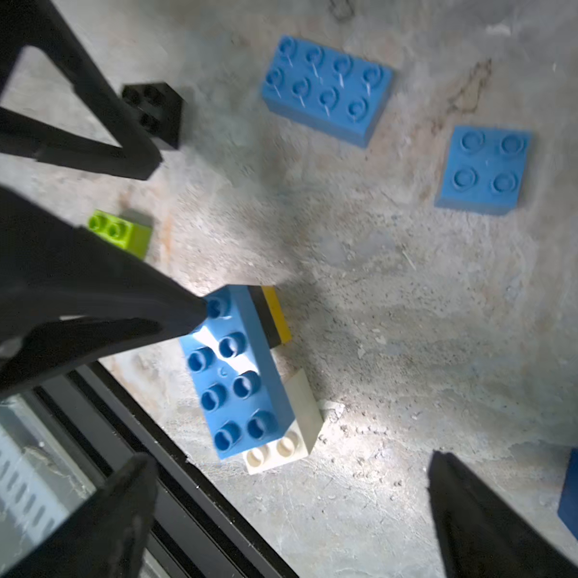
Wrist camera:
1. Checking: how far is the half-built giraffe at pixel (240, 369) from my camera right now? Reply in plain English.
Around 138 mm.
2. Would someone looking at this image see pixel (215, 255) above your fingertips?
Yes.
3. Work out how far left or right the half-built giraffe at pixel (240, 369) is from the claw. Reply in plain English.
20 mm left, roughly.
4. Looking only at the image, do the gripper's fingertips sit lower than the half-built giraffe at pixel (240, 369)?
Yes.
